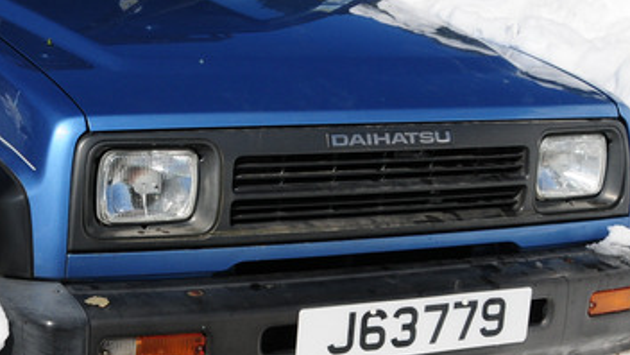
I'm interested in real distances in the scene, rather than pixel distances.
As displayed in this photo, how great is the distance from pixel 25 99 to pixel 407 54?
3.49ft

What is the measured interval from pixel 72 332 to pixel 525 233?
48.9 inches

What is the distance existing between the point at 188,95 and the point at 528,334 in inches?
39.4

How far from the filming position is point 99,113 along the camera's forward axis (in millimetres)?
2409

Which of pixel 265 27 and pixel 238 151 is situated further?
pixel 265 27

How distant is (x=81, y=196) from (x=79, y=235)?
90 mm

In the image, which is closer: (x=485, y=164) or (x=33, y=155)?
(x=33, y=155)

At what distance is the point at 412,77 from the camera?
9.49ft

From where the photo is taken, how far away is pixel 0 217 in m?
2.44

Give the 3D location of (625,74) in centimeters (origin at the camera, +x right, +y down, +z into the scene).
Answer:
(118, -40, 451)

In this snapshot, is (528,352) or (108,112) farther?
(528,352)

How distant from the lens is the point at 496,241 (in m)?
2.97

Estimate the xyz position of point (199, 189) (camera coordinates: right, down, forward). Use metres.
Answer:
(-0.26, 0.03, 2.54)

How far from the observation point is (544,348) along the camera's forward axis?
9.41 ft

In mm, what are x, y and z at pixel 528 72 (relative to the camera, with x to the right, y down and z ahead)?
(575, -286, 3174)

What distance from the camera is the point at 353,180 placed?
8.96ft

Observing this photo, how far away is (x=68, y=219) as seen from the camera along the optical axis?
7.95 feet

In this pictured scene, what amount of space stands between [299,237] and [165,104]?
0.45m

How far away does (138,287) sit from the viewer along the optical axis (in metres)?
2.47

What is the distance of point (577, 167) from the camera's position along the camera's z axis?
3096mm

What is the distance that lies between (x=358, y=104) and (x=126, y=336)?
2.56 feet
